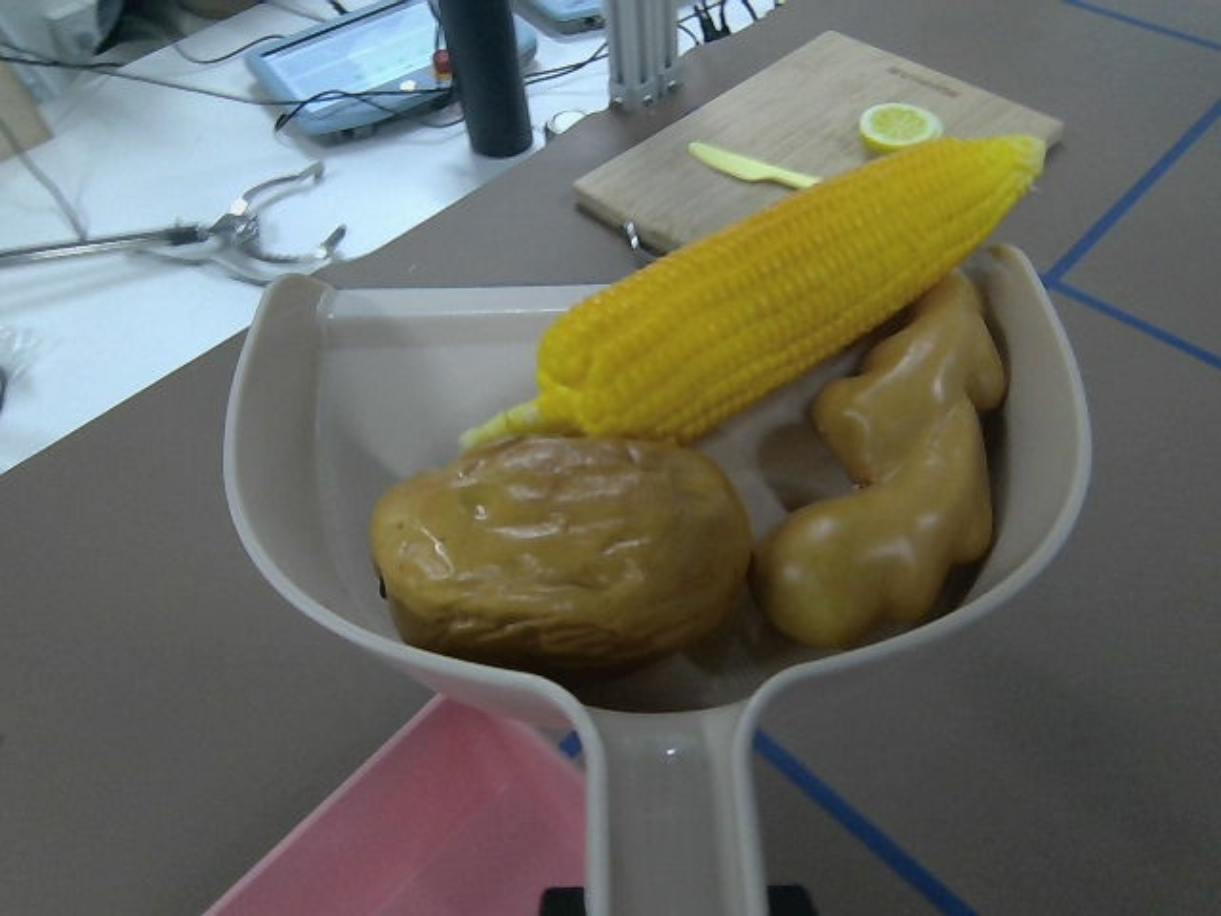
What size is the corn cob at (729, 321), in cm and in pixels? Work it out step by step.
Physical size ≈ 15.8 cm
Edges: (514, 434), (1042, 158)
Apparent size = √((1042 − 514)² + (434 − 158)²) = 596 px
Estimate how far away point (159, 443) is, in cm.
57.7
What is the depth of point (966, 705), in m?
0.435
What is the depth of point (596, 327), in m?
0.206
